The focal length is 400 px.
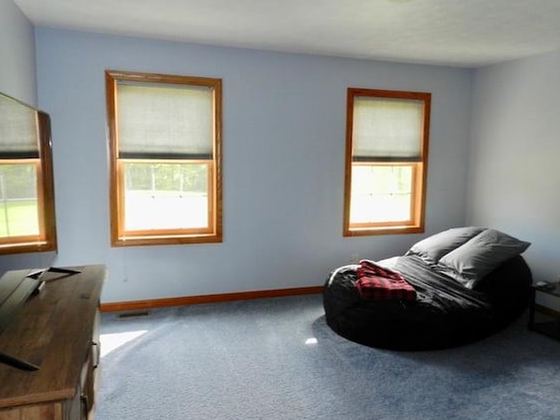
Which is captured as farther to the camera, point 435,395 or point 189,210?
point 189,210

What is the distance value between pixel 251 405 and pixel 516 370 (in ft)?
5.94

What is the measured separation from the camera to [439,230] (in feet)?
15.4

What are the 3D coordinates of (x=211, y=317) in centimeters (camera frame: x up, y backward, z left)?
(-95, -359, 61)

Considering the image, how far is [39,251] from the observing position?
6.69 feet

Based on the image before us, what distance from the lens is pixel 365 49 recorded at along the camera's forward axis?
12.3 ft

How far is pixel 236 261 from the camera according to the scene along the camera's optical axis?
13.0 feet

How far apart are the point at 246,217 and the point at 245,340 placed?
4.06 ft

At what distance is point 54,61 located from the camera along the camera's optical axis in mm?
3295

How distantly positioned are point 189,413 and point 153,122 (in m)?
2.40

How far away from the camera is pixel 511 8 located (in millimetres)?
2679

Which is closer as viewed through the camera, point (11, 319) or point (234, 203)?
point (11, 319)

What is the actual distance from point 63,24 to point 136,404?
112 inches

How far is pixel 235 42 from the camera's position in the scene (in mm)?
3565

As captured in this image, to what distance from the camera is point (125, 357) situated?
2.85 meters

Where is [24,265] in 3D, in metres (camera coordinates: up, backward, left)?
(-0.24, -1.79, 1.14)

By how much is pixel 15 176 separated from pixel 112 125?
1.91 metres

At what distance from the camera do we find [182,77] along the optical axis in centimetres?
359

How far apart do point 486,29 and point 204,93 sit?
94.9 inches

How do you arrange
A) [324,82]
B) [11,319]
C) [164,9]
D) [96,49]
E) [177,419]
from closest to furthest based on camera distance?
1. [11,319]
2. [177,419]
3. [164,9]
4. [96,49]
5. [324,82]

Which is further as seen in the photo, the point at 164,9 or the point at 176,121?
the point at 176,121

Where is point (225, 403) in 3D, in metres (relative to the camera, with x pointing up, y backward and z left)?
(-1.12, -2.36, 0.32)

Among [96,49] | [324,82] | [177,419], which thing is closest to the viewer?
[177,419]
